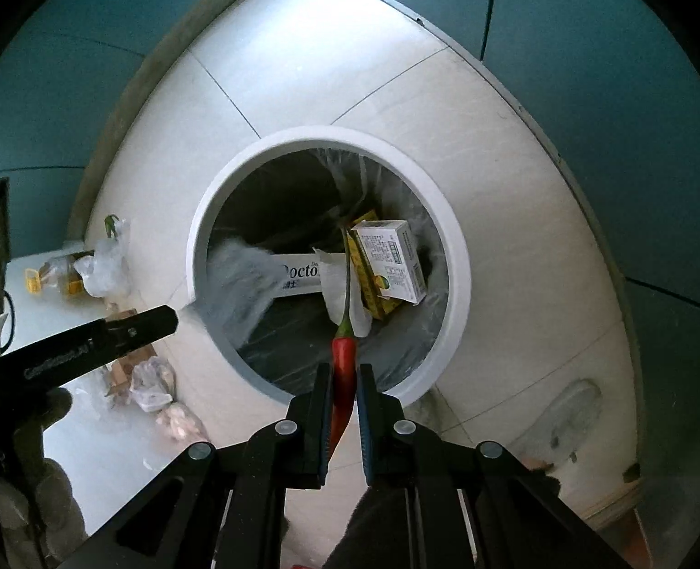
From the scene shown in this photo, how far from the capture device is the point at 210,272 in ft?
0.80

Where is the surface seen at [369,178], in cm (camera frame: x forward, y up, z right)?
(22.2, 8.7, 1.7)

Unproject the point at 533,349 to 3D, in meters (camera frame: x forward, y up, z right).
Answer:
(0.372, -0.100, 0.293)

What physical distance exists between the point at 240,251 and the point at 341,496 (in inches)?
25.84

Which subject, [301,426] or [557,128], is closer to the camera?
[301,426]

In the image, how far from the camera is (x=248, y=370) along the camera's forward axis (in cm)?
24.9

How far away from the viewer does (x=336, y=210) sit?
36.4cm

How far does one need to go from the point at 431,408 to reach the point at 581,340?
0.943ft

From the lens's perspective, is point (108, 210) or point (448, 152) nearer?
point (448, 152)

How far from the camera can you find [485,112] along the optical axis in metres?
0.33

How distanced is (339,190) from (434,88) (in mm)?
253

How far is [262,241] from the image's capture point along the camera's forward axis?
294mm

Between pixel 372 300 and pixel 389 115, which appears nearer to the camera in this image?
pixel 372 300

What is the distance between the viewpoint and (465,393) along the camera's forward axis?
42.3 centimetres

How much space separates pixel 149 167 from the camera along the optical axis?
563 millimetres

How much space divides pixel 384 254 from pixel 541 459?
530 mm

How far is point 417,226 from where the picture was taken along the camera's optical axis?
23.4 centimetres
